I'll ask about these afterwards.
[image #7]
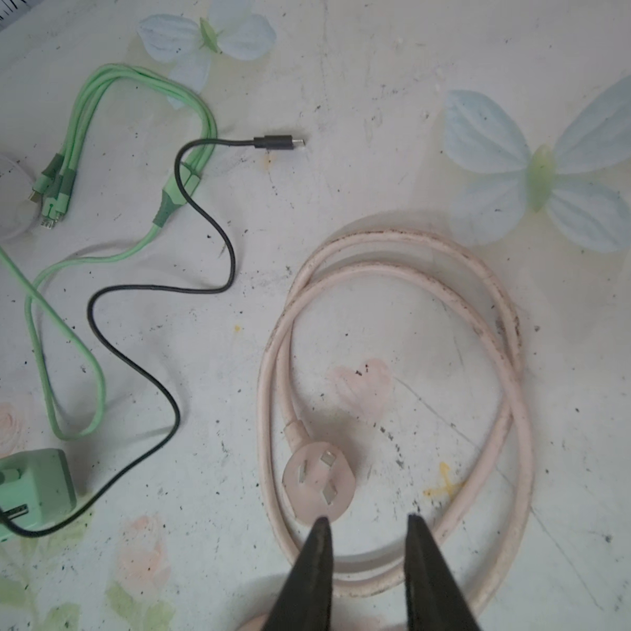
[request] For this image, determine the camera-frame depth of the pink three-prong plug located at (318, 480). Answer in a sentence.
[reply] The camera's distance to the pink three-prong plug located at (318, 480) comes out to 170 millimetres.
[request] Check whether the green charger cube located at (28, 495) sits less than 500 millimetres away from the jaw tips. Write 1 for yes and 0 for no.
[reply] 1
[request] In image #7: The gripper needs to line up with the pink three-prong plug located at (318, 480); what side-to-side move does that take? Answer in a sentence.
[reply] Taken left-right from the claw, the pink three-prong plug located at (318, 480) is located 22 millimetres to the left.
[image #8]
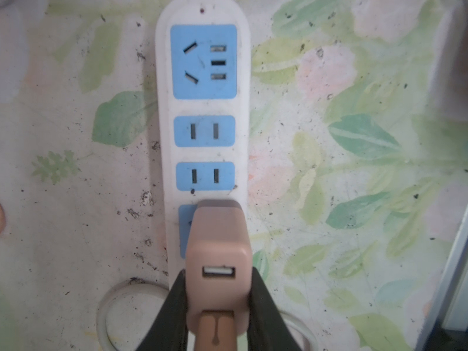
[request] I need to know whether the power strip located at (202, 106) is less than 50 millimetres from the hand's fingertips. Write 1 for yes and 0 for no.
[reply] 0
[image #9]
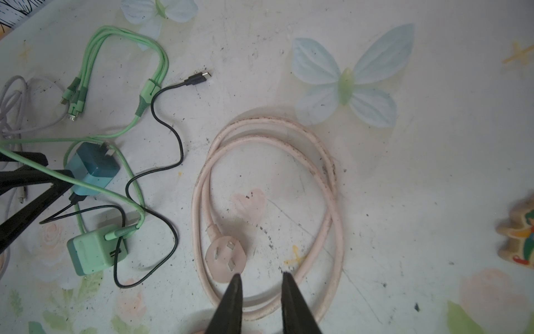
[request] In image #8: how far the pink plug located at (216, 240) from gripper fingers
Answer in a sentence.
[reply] From the fingertips, the distance to the pink plug located at (216, 240) comes to 30 millimetres.
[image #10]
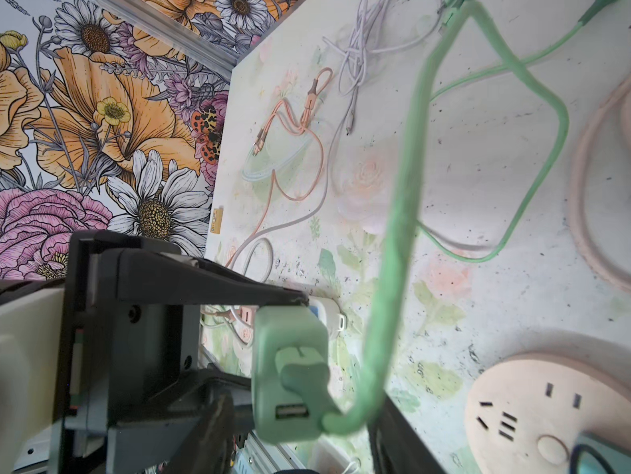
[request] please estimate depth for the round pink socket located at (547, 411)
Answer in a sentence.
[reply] The estimated depth of the round pink socket located at (547, 411) from the camera is 170 millimetres.
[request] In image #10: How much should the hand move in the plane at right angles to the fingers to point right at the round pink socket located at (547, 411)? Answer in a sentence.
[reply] To aim the arm at the round pink socket located at (547, 411), jog it 159 millimetres to the right and 75 millimetres down.
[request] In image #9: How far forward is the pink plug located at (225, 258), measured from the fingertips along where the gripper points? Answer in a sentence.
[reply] The gripper's remaining advance to be level with the pink plug located at (225, 258) is 53 millimetres.
